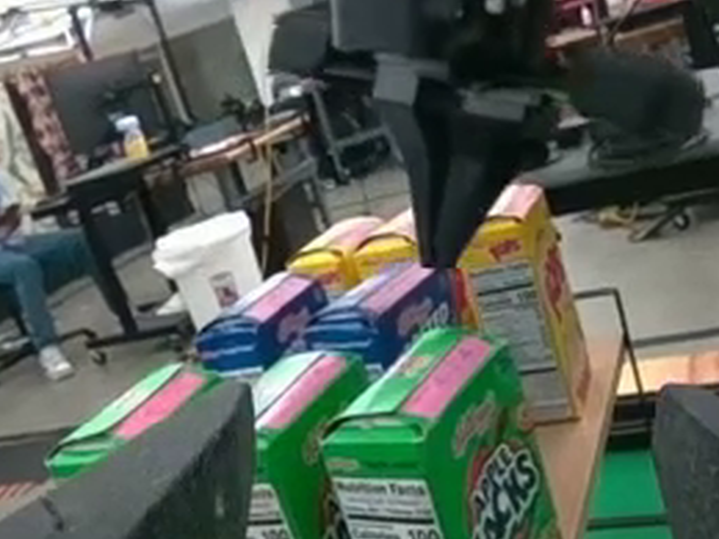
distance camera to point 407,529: 28.8 cm.
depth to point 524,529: 32.0 cm.
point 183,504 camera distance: 7.9 cm.
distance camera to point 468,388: 30.1 cm.
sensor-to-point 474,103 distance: 37.1 cm.
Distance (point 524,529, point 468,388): 6.1 cm.
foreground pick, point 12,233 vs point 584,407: Point 584,407.
